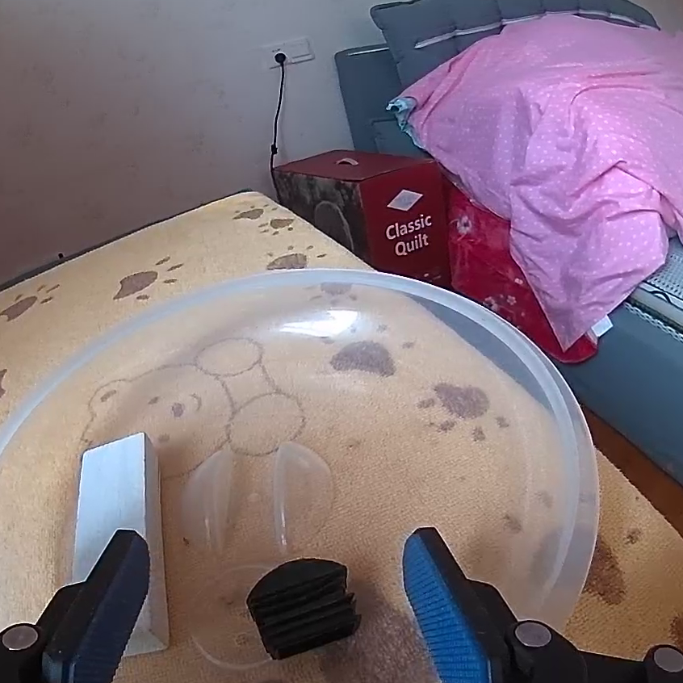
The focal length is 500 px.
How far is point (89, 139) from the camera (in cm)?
132.8
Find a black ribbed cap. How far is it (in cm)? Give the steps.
Location: (303, 607)
Edges: (253, 621), (348, 590)
Span in the image = sqrt((348 - 253)^2 + (621 - 590)^2) = 100 px
Physical span ≈ 2.7 cm
Distance from the camera = focal length * physical span / span in the image = 500 * 2.7 / 100 = 13.5 cm
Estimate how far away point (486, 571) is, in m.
0.138
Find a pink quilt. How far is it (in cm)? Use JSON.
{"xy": [582, 147], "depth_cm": 76.7}
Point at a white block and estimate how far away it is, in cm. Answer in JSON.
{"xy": [115, 510], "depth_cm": 17.1}
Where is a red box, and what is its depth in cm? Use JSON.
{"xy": [380, 211], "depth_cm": 120.3}
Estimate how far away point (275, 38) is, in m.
1.320
